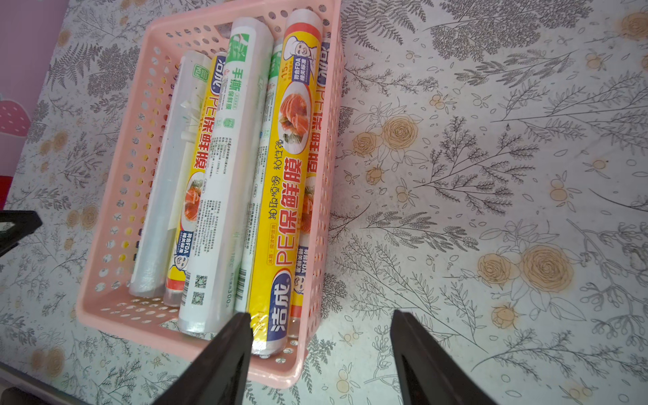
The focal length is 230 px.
the pink basket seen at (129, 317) side relative to gripper (left/right) ... Left
axial distance tip to the pink basket ... 0.095 m
